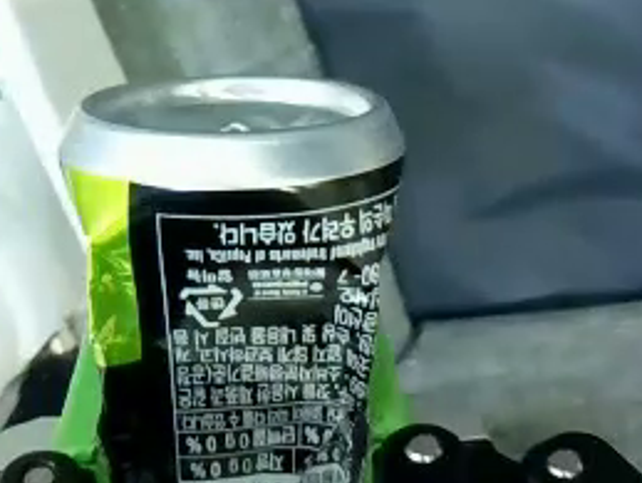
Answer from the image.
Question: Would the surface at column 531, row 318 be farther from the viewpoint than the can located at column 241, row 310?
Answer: yes

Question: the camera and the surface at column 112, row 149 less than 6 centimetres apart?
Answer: no

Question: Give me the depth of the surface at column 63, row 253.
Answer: 40.1 centimetres

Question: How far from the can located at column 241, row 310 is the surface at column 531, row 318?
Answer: 22.6 centimetres

